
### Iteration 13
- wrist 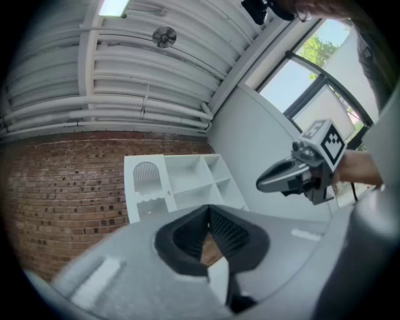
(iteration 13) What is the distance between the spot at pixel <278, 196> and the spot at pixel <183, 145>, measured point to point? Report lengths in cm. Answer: 138.2 cm

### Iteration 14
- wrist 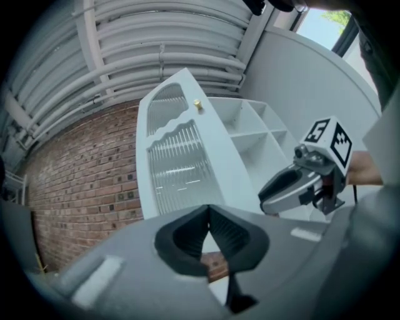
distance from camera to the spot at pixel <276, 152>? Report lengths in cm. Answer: 47.6 cm
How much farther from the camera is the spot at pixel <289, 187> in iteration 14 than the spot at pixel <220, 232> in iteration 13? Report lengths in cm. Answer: 3.2 cm
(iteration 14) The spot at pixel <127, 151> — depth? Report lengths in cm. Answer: 59.5 cm
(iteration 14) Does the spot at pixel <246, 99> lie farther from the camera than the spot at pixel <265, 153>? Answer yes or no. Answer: Yes
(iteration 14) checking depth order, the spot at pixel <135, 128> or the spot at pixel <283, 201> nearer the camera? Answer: The spot at pixel <283, 201>
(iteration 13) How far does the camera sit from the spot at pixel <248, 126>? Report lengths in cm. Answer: 113.2 cm
